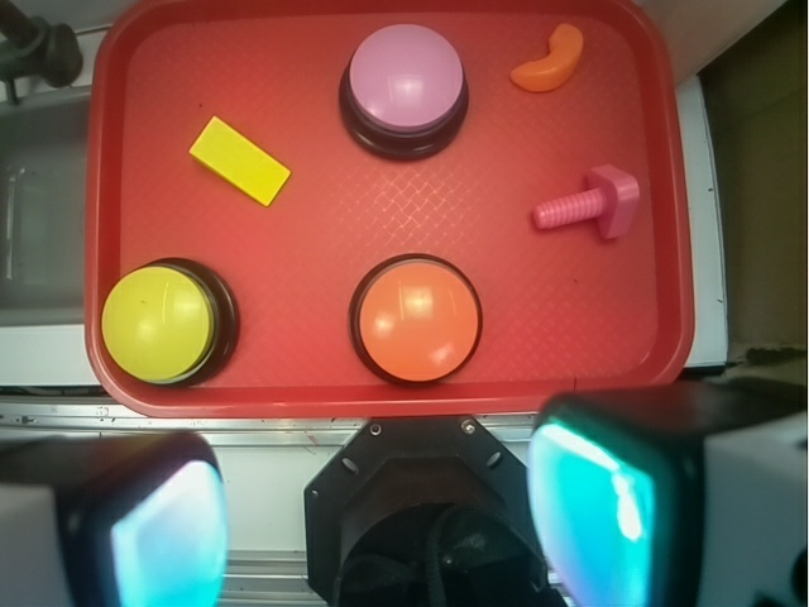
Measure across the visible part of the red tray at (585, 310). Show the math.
Actual size ~ 41.1 cm
Edges: (87, 208), (685, 208)
Size in pixels = 685 - 87 = 598 px
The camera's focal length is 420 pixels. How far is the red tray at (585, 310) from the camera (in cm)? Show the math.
Distance = focal length * actual size / size in pixels = 420 * 41.1 / 598 = 28.9 cm
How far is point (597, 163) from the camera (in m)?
0.29
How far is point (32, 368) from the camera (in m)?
0.28
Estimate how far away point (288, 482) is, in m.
0.28
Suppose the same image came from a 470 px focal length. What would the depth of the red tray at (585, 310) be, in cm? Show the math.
Distance = focal length * actual size / size in pixels = 470 * 41.1 / 598 = 32.3 cm
